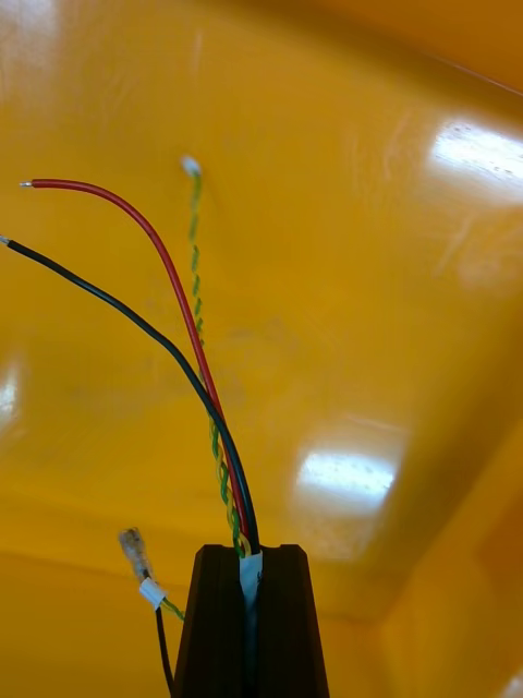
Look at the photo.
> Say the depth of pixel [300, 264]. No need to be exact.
0.16 meters
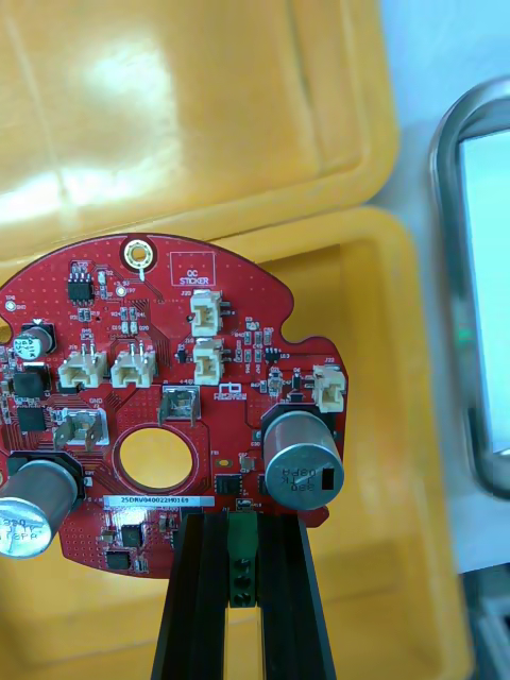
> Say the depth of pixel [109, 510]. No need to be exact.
0.11 meters
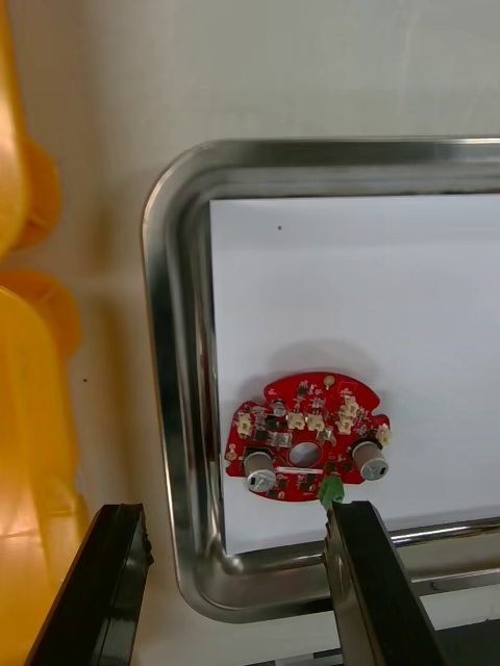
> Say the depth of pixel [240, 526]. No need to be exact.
0.25 meters
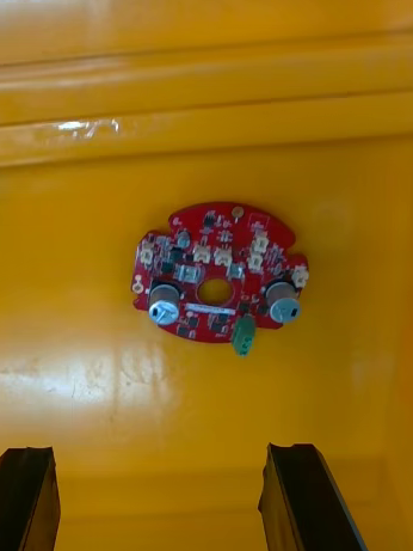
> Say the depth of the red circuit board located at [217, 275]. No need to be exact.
0.25 meters
